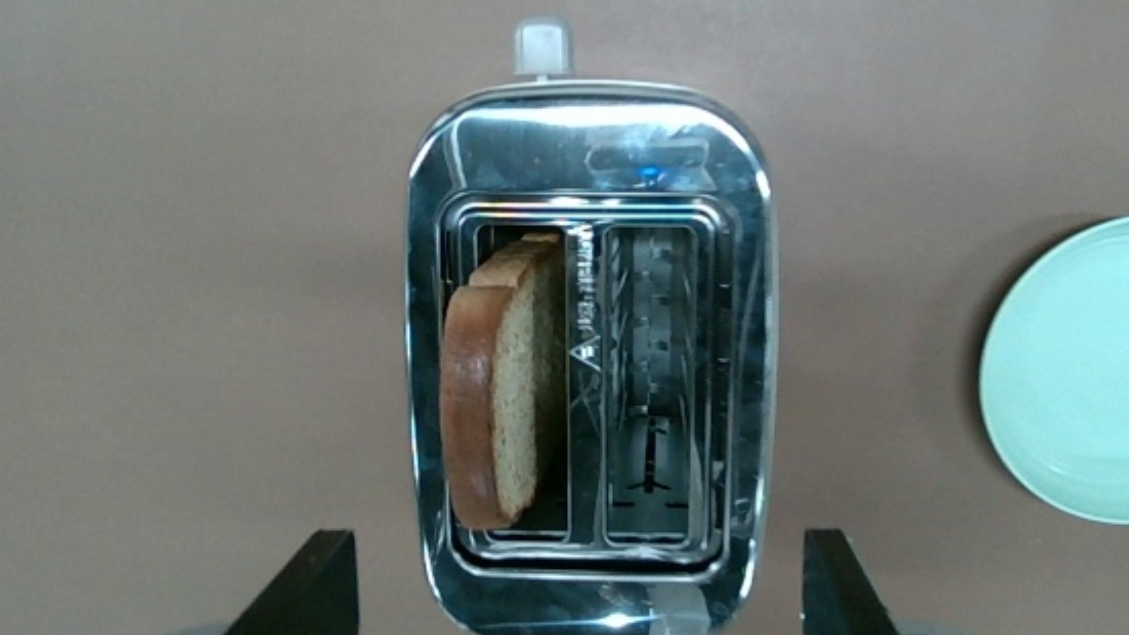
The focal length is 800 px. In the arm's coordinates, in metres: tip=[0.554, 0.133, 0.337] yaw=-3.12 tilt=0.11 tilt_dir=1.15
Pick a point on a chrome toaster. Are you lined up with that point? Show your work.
Chrome toaster: at (582, 365)
Going straight down, the gripper lands at: (628, 315)
Error right in the image ≈ -0.017 m
Error up in the image ≈ -0.017 m
Image right, in the arm's axes = (cos(yaw), sin(yaw)) = (cos(-3.12), sin(-3.12)) = (-1.000, -0.022)
Image up, in the arm's axes = (-sin(yaw), cos(yaw)) = (0.022, -1.000)
Move = error right × image right + error up × image up = -0.017 × (-1.000, -0.022) + (-0.017) × (0.022, -1.000) = (0.017, 0.017) m
New position = tip + move = (0.554, 0.133) + (0.017, 0.017) = (0.571, 0.150) m
Distance to move = √(0.017² + 0.017²) = 0.024 m
Lined up (within 0.02 m)? 0.024 ≥ 0.02, so no
